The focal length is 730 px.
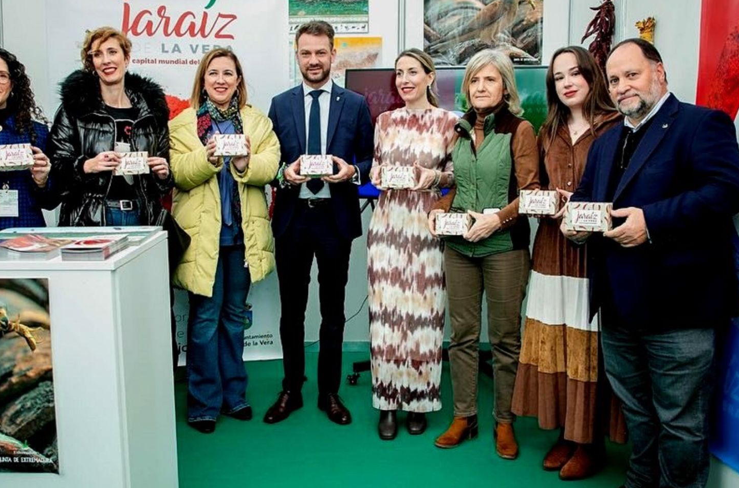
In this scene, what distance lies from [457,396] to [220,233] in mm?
1322

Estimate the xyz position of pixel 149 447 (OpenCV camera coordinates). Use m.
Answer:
(-0.62, 0.57, 2.03)

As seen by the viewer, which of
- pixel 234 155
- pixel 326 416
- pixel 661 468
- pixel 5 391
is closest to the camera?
pixel 5 391

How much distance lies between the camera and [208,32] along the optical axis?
13.8ft

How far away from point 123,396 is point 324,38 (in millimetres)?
2120

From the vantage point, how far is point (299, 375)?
3.63 m

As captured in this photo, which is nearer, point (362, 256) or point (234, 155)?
point (234, 155)

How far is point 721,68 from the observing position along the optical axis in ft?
8.25

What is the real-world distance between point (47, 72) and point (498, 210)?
9.07ft

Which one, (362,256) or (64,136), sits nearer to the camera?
(64,136)

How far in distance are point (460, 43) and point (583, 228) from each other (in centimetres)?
262

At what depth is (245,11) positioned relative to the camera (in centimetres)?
425

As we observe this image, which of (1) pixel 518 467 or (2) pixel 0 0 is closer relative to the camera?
(1) pixel 518 467

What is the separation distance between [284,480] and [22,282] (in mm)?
1540

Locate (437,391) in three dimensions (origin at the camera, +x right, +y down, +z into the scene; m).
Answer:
(0.31, 0.68, 3.38)

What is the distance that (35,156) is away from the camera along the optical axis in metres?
2.80

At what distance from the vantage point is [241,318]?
3592 mm

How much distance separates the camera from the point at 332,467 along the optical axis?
3028 mm

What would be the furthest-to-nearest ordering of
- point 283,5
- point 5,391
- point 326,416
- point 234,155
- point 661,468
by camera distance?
point 283,5 → point 326,416 → point 234,155 → point 661,468 → point 5,391

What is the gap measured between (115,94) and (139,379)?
165 centimetres

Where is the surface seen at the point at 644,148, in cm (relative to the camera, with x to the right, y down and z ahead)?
(87, -31, 233)

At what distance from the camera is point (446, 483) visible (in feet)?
9.49

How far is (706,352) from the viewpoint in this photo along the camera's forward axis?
2.31m
